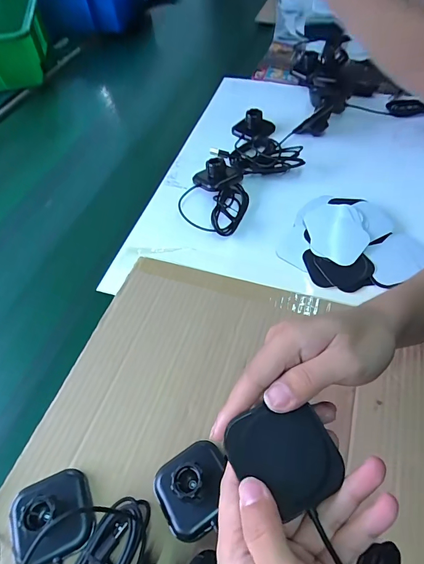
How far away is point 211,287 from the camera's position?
40.6 centimetres

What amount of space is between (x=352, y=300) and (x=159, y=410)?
23.4cm

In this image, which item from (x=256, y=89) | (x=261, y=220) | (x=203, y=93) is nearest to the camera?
(x=261, y=220)

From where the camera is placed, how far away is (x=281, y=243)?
446mm

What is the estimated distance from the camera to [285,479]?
200 millimetres

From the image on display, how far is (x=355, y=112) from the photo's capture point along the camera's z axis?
585mm

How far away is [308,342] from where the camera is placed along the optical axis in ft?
0.727

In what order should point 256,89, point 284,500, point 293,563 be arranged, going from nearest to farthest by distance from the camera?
point 293,563, point 284,500, point 256,89

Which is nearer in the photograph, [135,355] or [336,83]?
[135,355]

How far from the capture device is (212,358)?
362 millimetres

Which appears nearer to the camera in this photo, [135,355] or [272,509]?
[272,509]

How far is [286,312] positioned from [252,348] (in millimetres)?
57

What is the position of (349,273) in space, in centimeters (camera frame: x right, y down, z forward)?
(15.6, -0.9, 40.4)

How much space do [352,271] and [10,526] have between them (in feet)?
1.295

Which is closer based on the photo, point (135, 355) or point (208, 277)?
point (135, 355)

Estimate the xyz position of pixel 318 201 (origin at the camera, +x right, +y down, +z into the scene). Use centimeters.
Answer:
(14.0, -10.5, 47.0)

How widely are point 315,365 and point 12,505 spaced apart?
0.260m

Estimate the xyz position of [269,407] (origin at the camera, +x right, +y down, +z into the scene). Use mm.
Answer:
(35, 76, 214)

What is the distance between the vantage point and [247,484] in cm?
19.1

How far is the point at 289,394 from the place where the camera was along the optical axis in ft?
0.697

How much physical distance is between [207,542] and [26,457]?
0.167 m

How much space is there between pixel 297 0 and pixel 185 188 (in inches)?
25.14

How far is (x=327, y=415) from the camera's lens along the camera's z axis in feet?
0.774
